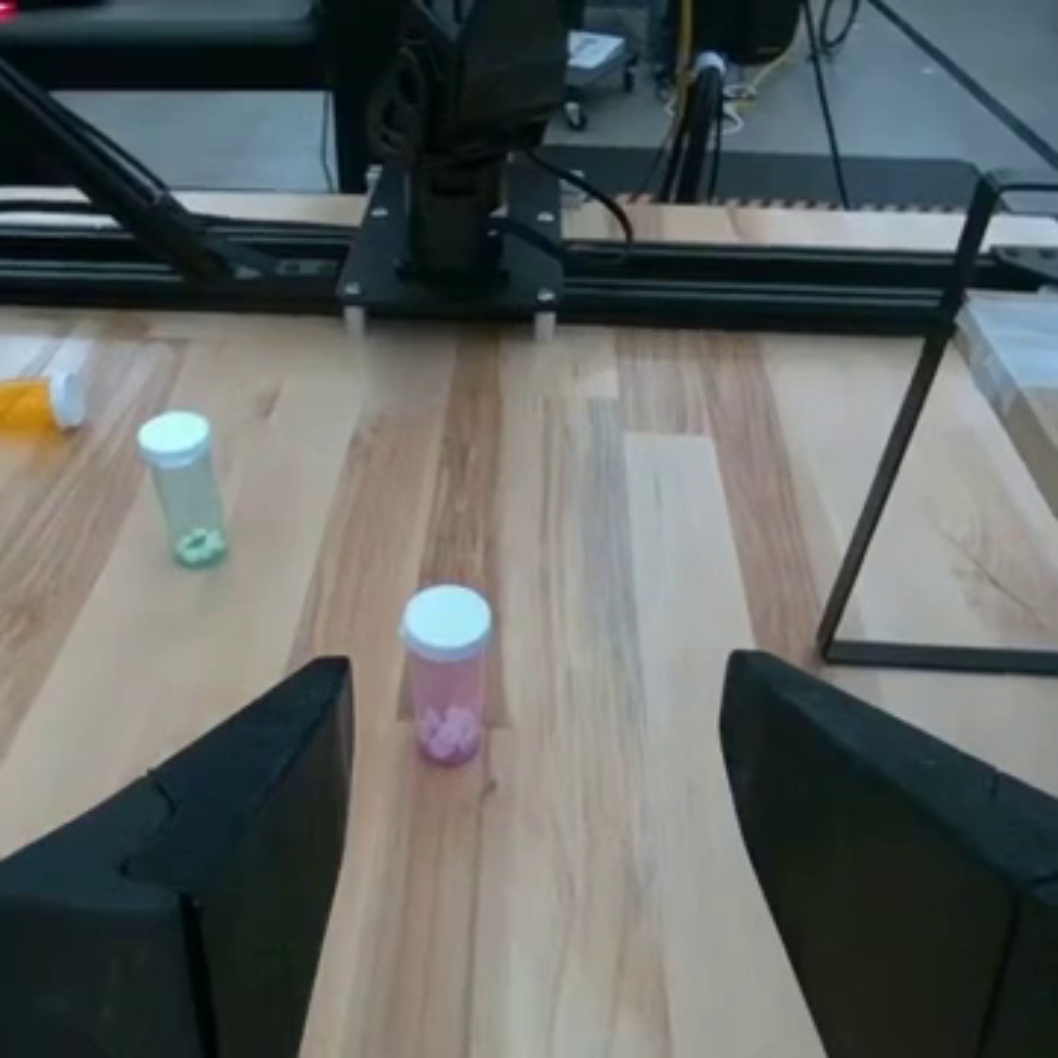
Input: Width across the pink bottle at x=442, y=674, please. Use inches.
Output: 0.9 inches
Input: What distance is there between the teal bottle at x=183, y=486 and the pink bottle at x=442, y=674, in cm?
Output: 14.3 centimeters
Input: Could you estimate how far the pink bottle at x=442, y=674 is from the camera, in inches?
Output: 11.3 inches
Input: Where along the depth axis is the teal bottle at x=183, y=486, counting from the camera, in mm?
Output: 368 millimeters
